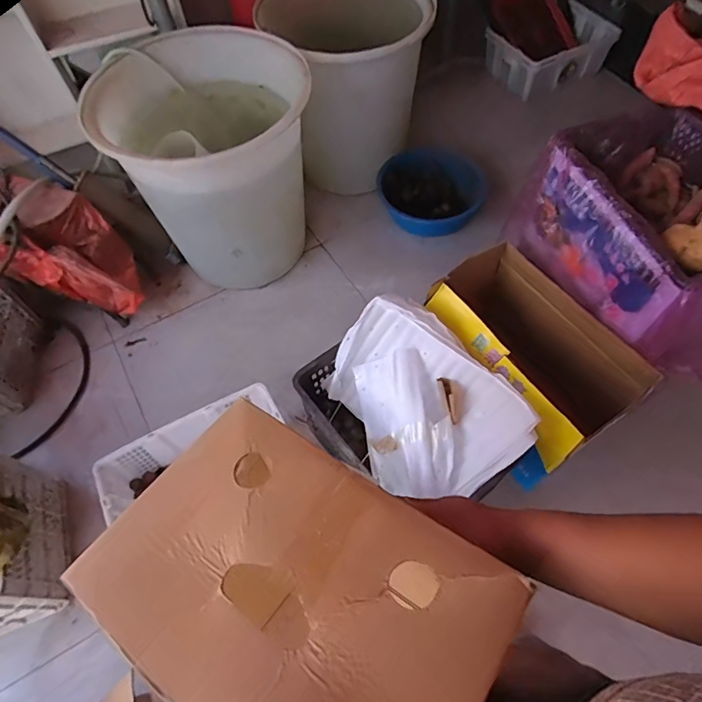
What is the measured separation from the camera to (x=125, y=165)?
1.333m

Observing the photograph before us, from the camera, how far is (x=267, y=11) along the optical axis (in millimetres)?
1681

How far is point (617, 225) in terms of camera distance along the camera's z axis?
1.176 m

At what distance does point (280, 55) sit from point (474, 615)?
1724 millimetres

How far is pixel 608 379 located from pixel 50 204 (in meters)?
1.786

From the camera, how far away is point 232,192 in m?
1.481

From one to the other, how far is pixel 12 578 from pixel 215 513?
102.1 cm

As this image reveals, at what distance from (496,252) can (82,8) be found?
5.252 feet

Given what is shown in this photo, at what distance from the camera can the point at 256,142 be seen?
57.73 inches

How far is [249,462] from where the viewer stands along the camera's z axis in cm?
43.9

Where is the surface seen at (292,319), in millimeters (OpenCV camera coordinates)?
(-220, -118, 1774)

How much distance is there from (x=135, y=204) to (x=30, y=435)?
0.891 meters

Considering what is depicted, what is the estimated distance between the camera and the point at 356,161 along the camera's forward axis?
1975mm

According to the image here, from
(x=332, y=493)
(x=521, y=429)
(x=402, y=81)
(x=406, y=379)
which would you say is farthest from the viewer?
(x=402, y=81)

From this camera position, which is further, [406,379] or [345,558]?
[406,379]

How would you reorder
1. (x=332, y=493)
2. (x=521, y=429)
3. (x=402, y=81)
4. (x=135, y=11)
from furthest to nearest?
(x=402, y=81)
(x=135, y=11)
(x=521, y=429)
(x=332, y=493)

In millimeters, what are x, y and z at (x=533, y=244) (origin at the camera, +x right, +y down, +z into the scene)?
(588, -343, 1507)

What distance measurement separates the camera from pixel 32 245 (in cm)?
146.1

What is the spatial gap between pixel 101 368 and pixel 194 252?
52.8 cm

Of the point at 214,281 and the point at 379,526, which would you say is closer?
the point at 379,526

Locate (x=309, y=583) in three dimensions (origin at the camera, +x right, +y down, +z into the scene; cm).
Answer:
(-3.2, 18.0, 36.3)

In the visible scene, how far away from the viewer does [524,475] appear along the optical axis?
4.407ft

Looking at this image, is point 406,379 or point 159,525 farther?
point 406,379
